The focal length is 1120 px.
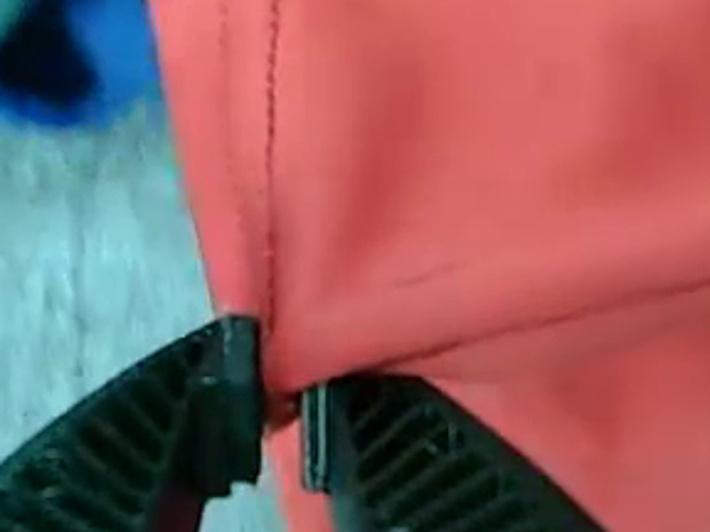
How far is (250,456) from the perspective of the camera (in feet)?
0.40

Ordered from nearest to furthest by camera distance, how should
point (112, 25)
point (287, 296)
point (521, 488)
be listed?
point (521, 488), point (287, 296), point (112, 25)

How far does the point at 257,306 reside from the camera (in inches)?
4.99

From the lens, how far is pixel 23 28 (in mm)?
153

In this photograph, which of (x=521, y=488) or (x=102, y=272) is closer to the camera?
(x=521, y=488)

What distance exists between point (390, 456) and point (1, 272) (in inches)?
3.65

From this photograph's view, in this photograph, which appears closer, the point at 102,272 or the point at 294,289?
the point at 294,289

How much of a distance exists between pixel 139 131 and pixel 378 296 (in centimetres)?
6.0

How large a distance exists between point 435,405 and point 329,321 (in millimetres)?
19

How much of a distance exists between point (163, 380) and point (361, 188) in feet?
0.10

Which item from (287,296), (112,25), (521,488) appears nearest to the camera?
(521,488)

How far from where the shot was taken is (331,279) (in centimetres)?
12.8

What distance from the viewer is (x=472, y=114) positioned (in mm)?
130

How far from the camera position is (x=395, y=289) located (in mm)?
129

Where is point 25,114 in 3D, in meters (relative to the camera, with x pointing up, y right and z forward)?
(0.021, -0.045, 0.150)

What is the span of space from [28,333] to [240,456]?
2.85 inches

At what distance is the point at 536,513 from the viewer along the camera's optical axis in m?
0.10

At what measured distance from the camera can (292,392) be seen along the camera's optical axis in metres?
0.13

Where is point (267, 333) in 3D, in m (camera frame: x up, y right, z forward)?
(-0.008, -0.010, 0.126)

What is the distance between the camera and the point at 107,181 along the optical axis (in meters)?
0.17

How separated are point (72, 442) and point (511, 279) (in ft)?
0.17

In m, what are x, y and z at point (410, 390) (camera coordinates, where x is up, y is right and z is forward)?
(-0.013, 0.006, 0.116)

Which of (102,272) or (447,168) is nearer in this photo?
(447,168)
